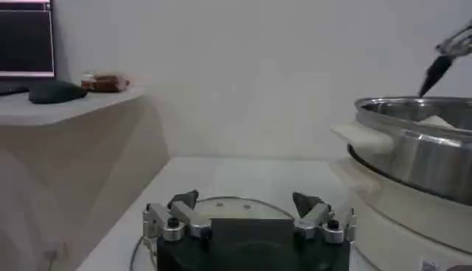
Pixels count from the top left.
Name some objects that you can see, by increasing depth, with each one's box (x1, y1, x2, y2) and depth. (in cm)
stainless steel steamer pot: [332, 96, 472, 205]; 29.2 cm
white electric cooker: [330, 158, 472, 271]; 30.7 cm
black computer mouse: [29, 80, 87, 104]; 45.8 cm
black computer monitor: [0, 0, 55, 80]; 67.6 cm

